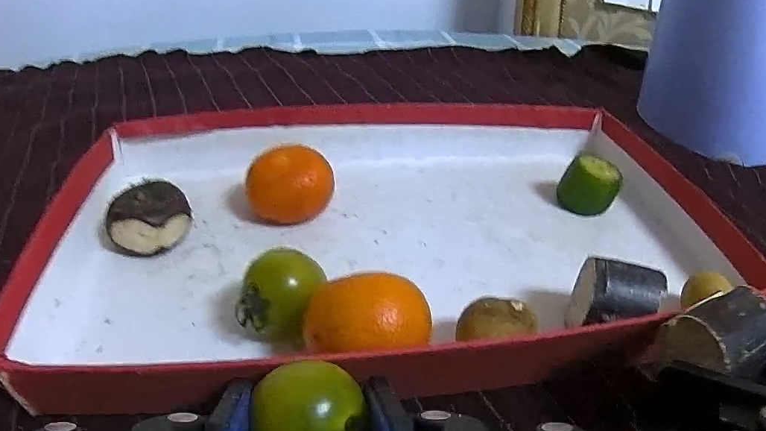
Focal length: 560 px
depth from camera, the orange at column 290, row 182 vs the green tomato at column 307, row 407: farther
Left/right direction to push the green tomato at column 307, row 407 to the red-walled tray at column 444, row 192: right.
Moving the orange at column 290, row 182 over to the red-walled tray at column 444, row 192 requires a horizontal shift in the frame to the right.
